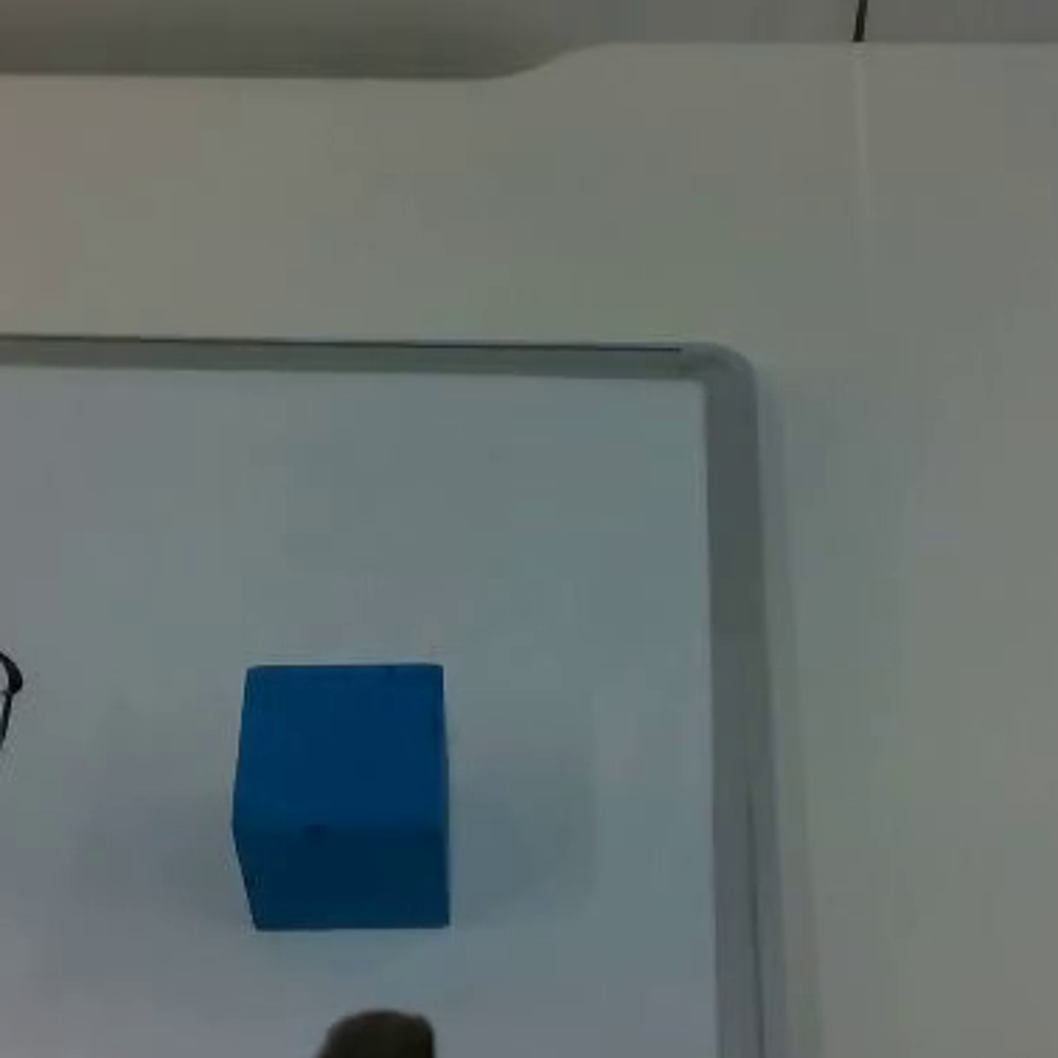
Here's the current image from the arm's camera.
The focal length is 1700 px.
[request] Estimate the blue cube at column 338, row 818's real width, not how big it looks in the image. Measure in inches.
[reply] The blue cube at column 338, row 818 is approximately 1.9 inches in width.
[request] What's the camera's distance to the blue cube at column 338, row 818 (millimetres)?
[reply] The range from the camera to the blue cube at column 338, row 818 is 390 millimetres.
